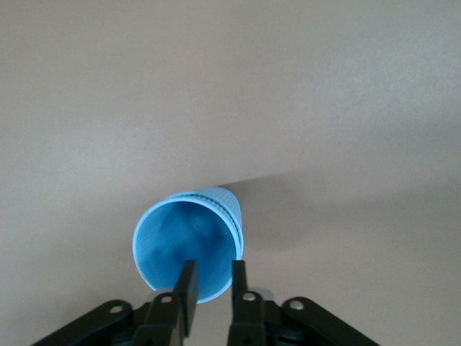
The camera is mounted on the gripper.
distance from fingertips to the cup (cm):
14.7
